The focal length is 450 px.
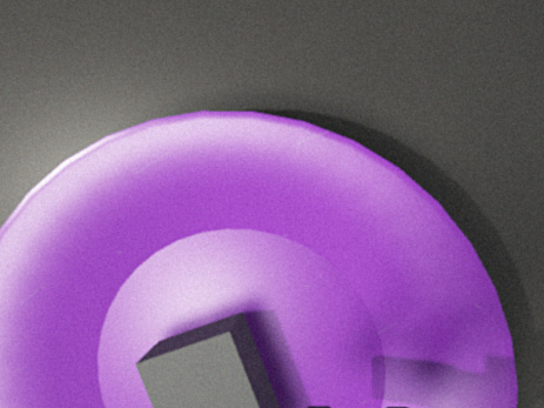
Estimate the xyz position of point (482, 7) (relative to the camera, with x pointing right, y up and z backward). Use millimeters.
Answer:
(80, 75, -161)

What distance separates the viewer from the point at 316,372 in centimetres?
18.3

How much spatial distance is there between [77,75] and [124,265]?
0.263ft

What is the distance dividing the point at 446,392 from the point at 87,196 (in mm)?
155

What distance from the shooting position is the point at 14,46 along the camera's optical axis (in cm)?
19.4

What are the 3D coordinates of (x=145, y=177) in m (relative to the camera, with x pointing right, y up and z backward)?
(-0.047, 0.010, -0.174)

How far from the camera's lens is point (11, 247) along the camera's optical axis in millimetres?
180

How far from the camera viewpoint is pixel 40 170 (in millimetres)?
198

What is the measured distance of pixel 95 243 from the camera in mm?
185

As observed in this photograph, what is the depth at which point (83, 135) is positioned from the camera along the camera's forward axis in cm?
19.3

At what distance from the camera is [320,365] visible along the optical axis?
0.182m

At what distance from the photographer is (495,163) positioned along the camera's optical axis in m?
0.166

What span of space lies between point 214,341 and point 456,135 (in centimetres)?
12.0
